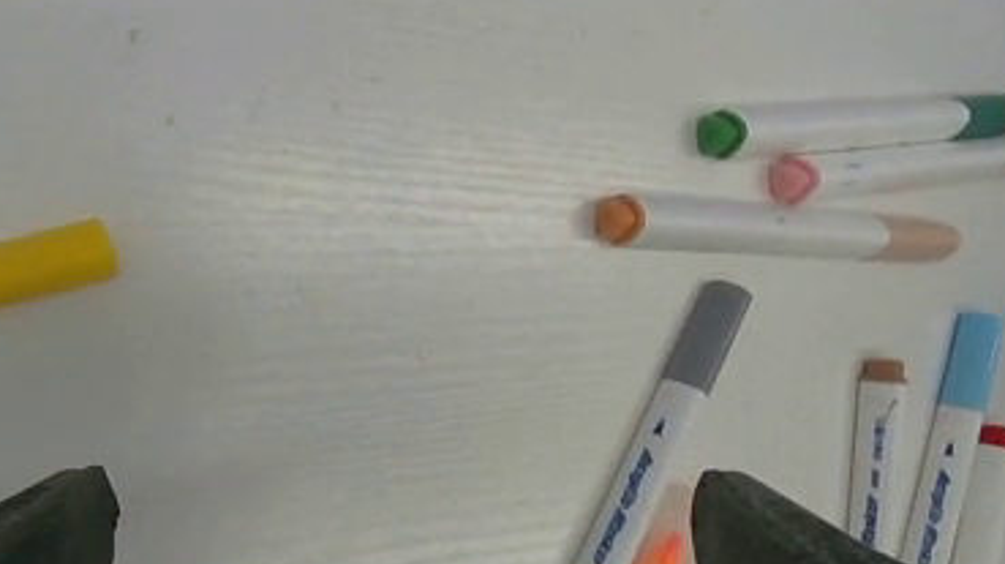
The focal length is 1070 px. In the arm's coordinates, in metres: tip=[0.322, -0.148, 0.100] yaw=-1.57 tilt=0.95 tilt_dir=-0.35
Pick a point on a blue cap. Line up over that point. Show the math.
Blue cap: at (970, 369)
Going straight down, the gripper lands at: (236, 442)
Gap right in the image ≈ 0.225 m
Gap up in the image ≈ 0.013 m
Image right, in the arm's axes = (cos(yaw), sin(yaw)) = (cos(-1.57), sin(-1.57)) = (0.001, -1.000)
Image up, in the arm's axes = (-sin(yaw), cos(yaw)) = (1.000, 0.001)
Move = gap right * image right + gap up * image up = 0.225 * (0.001, -1.000) + 0.013 * (1.000, 0.001) = (0.013, -0.225) m
Target = tip + move = (0.322, -0.148) + (0.013, -0.225) = (0.335, -0.373) m
Distance to move = sqrt(0.013^2 + (-0.225)^2) = 0.225 m
Lined up before moving (within 0.02 m)? 0.225 >= 0.02, so no
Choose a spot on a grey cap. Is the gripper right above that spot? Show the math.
Grey cap: at (717, 314)
Going straight down, the gripper lands at: (236, 442)
Gap right in the image ≈ 0.126 m
Gap up in the image ≈ 0.029 m
Image right, in the arm's axes = (cos(yaw), sin(yaw)) = (cos(-1.57), sin(-1.57)) = (0.001, -1.000)
Image up, in the arm's axes = (-sin(yaw), cos(yaw)) = (1.000, 0.001)
Move = gap right * image right + gap up * image up = 0.126 * (0.001, -1.000) + 0.029 * (1.000, 0.001) = (0.029, -0.126) m
Target = tip + move = (0.322, -0.148) + (0.029, -0.126) = (0.351, -0.274) m
Distance to move = sqrt(0.029^2 + (-0.126)^2) = 0.129 m
Lined up (within 0.02 m)? 0.129 >= 0.02, so no
